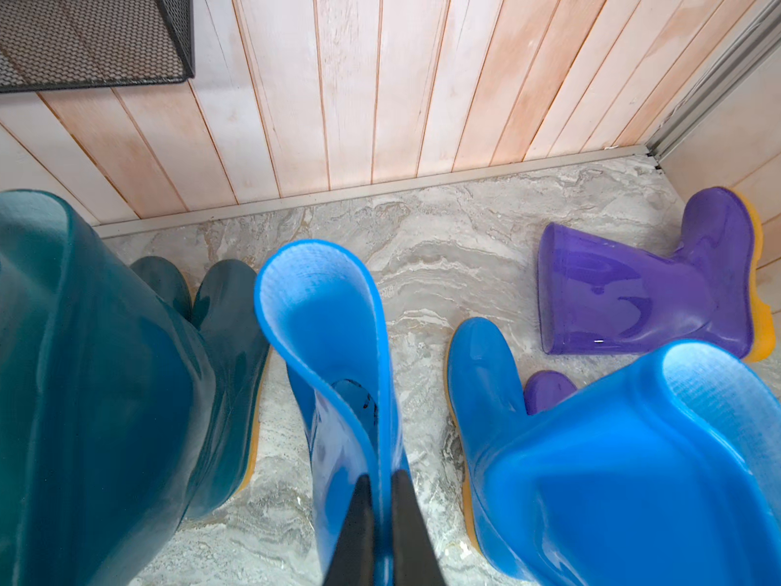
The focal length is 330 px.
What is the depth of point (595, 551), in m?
0.189
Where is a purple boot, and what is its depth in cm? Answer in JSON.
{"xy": [624, 300], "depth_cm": 41.7}
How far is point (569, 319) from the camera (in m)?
0.413
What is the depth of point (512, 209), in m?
0.509
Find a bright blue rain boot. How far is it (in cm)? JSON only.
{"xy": [656, 483], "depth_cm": 15.5}
